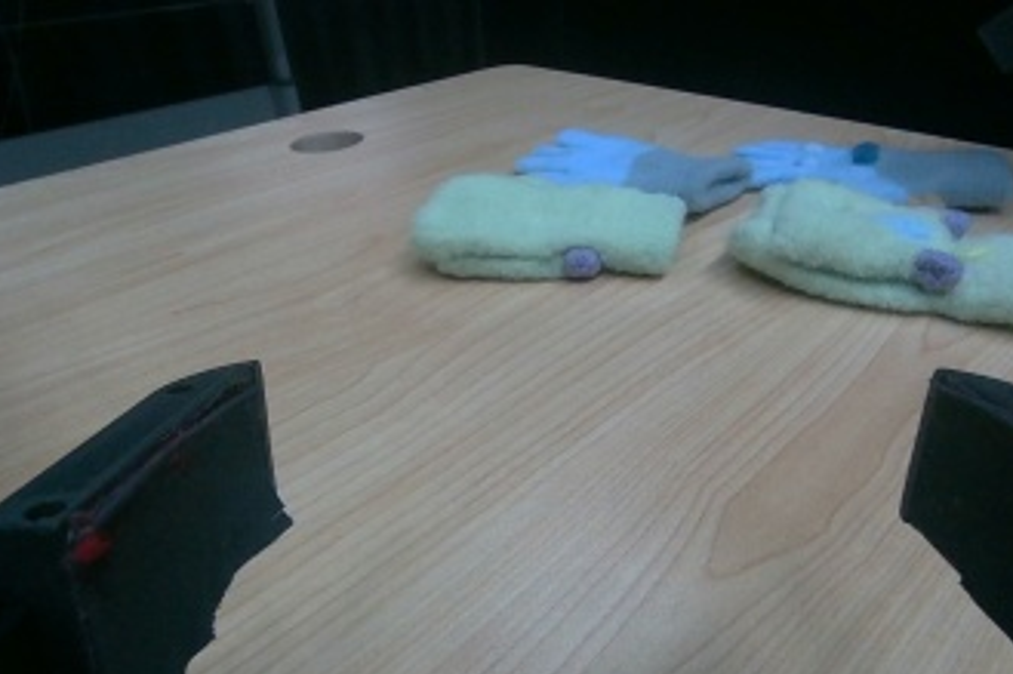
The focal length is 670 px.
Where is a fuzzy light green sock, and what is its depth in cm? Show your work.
Position in the image: (500, 226)
Edges: (414, 227), (678, 227)
Span in pixels = 678 - 414 = 264 px
Real span ≈ 10.9 cm
Distance from the camera = focal length · real span / span in pixels = 670 · 10.9 / 264 = 27.7 cm
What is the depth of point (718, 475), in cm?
18.2
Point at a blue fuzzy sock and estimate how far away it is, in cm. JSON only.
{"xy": [586, 158], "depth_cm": 37.3}
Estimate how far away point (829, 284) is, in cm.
25.1
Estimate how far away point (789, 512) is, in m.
0.171
